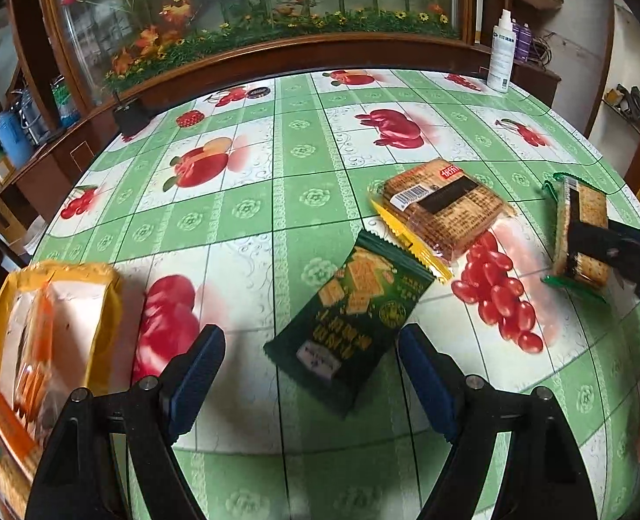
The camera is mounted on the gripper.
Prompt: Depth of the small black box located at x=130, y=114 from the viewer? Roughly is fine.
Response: 0.32 m

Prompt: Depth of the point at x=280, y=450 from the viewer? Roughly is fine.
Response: 0.10 m

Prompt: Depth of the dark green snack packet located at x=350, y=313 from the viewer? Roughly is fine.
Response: 0.13 m

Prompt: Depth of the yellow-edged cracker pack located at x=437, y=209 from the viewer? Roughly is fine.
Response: 0.15 m

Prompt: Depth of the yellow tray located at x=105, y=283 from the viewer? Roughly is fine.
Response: 0.13 m

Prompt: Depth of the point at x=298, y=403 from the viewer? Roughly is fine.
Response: 0.12 m

